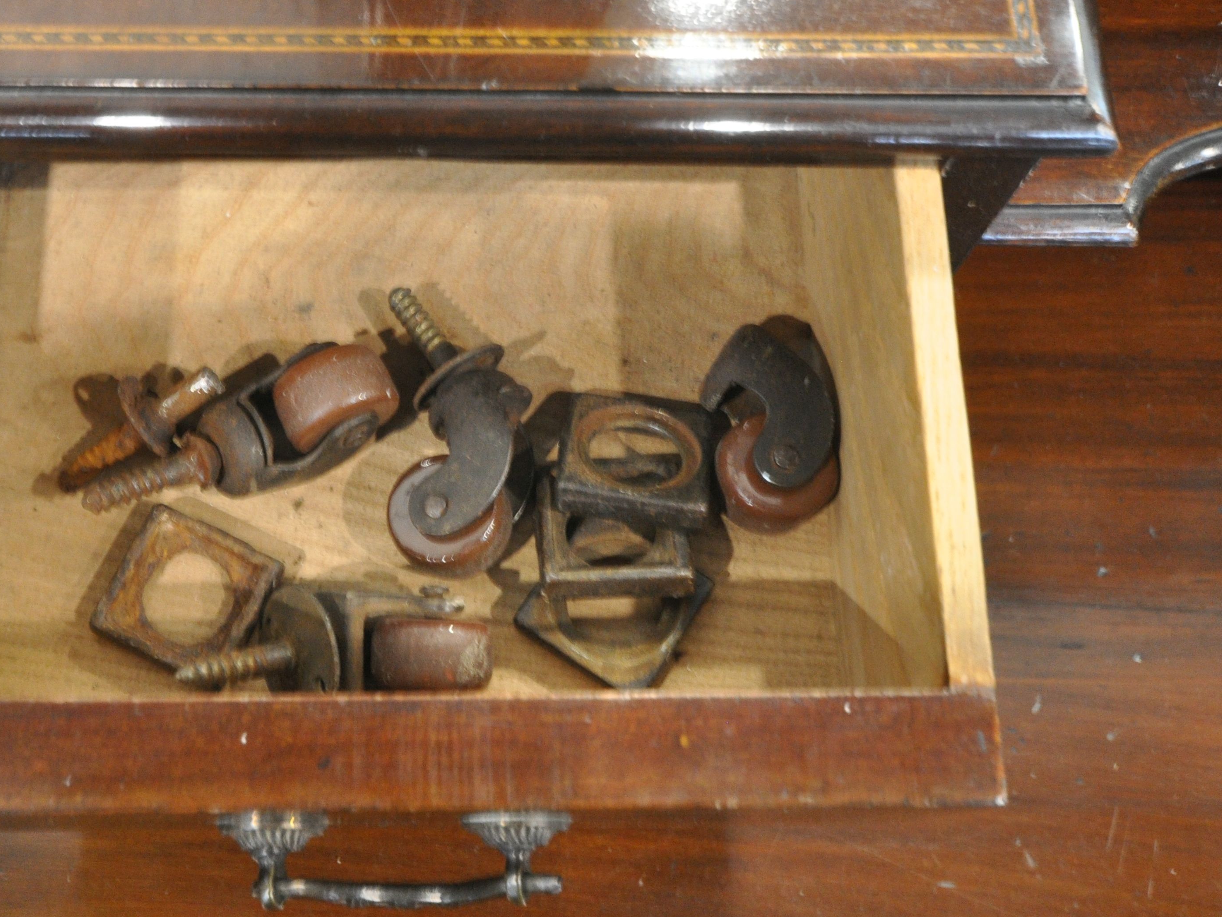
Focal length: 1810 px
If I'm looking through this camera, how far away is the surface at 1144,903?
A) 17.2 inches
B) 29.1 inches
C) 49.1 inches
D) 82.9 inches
A) 17.2 inches
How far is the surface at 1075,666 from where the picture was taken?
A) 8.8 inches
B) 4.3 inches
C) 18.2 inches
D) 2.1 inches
C) 18.2 inches
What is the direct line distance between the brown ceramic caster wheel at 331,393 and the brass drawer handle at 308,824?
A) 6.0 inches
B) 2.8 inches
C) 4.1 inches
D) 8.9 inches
C) 4.1 inches
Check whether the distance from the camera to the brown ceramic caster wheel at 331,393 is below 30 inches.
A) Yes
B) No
A) Yes
